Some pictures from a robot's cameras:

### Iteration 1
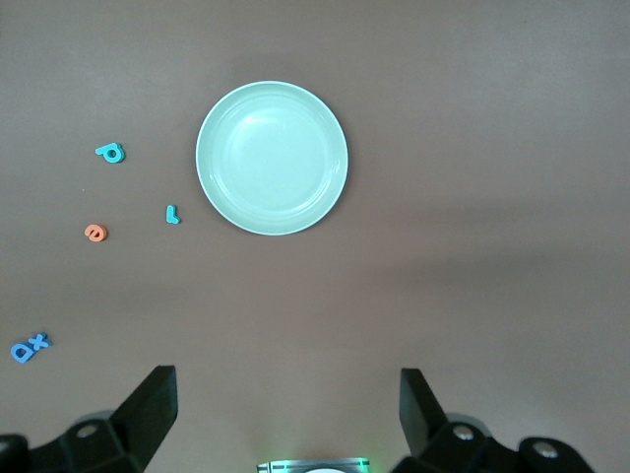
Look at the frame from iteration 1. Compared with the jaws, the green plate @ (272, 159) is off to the left.
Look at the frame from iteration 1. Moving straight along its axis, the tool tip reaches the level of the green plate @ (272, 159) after 37 centimetres.

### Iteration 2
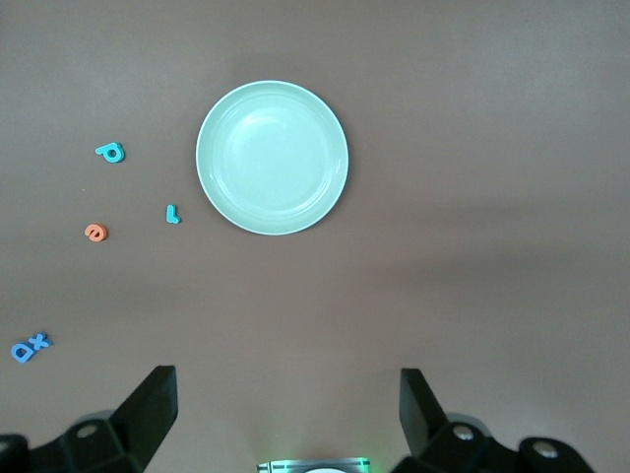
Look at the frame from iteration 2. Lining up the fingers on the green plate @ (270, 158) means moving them 5 centimetres to the left and 13 centimetres up.
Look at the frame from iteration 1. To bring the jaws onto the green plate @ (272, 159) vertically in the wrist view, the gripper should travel 12 centimetres up.
